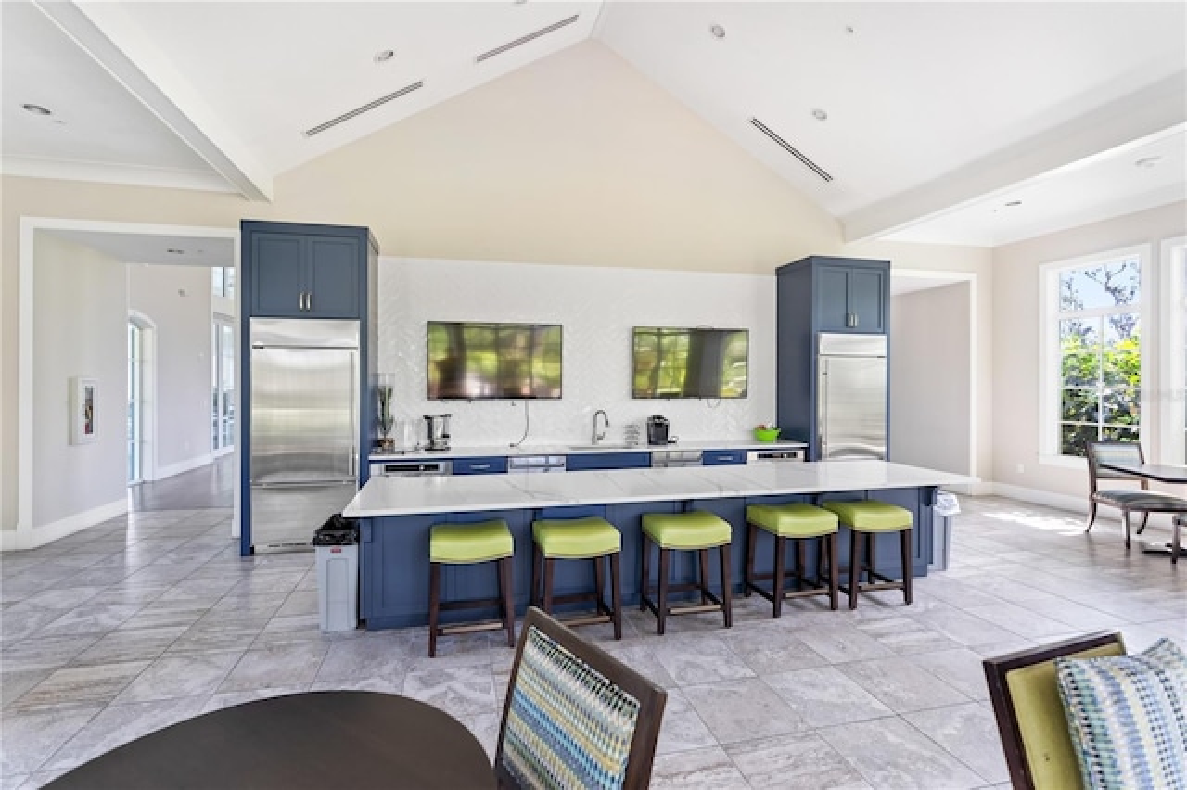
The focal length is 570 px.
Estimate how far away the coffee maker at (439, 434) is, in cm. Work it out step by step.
Endpoints: (438, 414), (438, 450)
Actual size ≈ 33.0 cm
Size in the image = 450 − 414 = 36 px
Depth = focal length × actual size / size in the image = 570 × 33.0 / 36 = 522.5 cm
